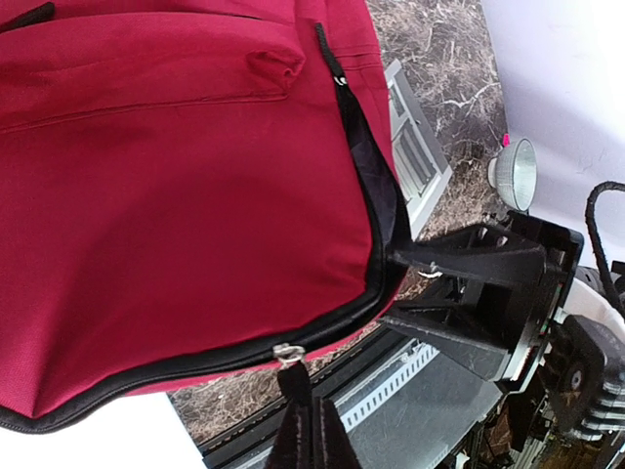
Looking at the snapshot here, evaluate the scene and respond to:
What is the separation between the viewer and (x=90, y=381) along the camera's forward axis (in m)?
0.14

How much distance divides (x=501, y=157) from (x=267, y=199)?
405 mm

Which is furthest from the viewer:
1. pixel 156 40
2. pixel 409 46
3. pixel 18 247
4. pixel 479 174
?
pixel 479 174

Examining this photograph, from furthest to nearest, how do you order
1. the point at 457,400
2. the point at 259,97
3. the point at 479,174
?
the point at 457,400 > the point at 479,174 > the point at 259,97

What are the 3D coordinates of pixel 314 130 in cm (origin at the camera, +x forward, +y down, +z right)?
(21.7, -7.0, 0.7)

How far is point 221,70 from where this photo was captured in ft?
0.63

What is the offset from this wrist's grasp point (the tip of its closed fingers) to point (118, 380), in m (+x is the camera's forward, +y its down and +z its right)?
(0.044, 0.017, -0.093)

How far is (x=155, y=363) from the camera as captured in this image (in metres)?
0.14

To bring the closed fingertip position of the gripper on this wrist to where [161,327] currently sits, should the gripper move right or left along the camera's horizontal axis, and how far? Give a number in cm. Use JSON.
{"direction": "left", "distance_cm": 7.6}

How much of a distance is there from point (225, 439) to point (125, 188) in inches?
10.44

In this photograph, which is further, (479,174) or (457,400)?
(457,400)

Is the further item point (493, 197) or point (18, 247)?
point (493, 197)

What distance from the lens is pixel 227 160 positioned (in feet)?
0.65

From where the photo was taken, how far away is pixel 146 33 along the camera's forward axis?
15.4 centimetres

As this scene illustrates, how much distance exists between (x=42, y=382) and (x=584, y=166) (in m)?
0.76

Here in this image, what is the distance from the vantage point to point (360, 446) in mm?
407

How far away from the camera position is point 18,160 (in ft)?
0.45

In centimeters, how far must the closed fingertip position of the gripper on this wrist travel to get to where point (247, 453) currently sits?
28.8

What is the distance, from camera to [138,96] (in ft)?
0.57

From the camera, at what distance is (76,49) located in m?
0.13

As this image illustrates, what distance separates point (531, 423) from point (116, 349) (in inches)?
154.73

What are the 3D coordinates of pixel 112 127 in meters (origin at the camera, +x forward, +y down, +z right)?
(0.169, -0.064, -0.113)

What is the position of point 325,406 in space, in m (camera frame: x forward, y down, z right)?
(0.083, 0.046, 0.006)

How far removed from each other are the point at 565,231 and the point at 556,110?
1.652 ft

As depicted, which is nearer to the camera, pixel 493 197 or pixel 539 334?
pixel 539 334

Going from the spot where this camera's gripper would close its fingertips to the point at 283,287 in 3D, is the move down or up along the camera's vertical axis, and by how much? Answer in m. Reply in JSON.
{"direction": "up", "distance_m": 0.026}

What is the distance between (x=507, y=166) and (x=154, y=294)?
0.47m
